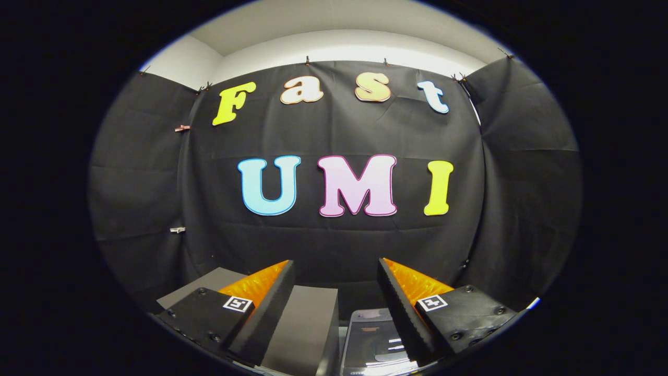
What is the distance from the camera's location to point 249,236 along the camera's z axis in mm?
715

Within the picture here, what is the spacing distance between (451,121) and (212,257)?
1.650 m

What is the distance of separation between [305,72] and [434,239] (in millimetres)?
1222

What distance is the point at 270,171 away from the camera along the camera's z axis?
706 mm

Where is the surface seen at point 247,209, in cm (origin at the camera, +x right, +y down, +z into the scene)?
(-43.4, 10.5, 71.2)

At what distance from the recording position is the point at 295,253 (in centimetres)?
71.4

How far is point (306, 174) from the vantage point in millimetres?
705

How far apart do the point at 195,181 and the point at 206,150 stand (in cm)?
21.8

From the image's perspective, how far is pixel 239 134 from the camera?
70.0cm

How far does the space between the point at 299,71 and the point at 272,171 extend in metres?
0.664

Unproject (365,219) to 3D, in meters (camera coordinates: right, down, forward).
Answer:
(0.115, 0.144, 0.709)

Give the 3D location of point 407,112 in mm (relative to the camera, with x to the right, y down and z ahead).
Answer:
(336, -435, 687)

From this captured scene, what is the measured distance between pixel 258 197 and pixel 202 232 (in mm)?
497

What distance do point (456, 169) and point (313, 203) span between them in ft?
2.411

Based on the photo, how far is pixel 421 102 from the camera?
26.85 inches

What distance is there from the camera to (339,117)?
0.691 metres

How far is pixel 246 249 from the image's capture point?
717 millimetres

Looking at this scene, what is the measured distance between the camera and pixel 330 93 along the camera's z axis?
67.8 centimetres
